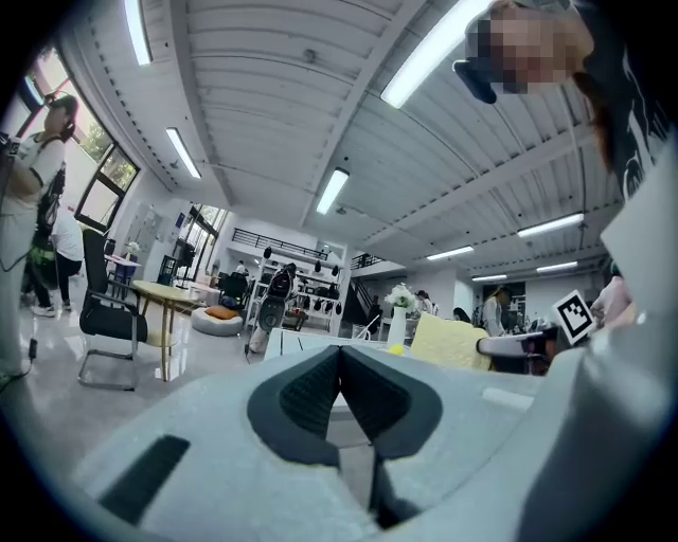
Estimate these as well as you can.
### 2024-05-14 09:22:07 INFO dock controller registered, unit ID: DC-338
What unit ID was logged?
The logged unit ID is DC-338.

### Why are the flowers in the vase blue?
They aren't blue; they're white.

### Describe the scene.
This is a fisheye view of a bright, busy indoor workspace with a white ribbed ceiling and long strip lights. Dark gripper jaws are in the foreground, with white flowers in a vase and a yellow cloth-like item just beyond them. Several people, a black chair, a round table and shelving are spread around the room.

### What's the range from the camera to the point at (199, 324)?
~6.8 ft

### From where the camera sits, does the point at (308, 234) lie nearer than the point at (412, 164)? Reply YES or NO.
NO

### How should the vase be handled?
Grip it gently around its body and keep it upright so it doesn't tip or crush the flowers.

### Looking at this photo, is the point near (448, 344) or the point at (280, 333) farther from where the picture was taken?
The point at (280, 333)

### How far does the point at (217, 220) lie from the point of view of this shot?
~15.2 ft

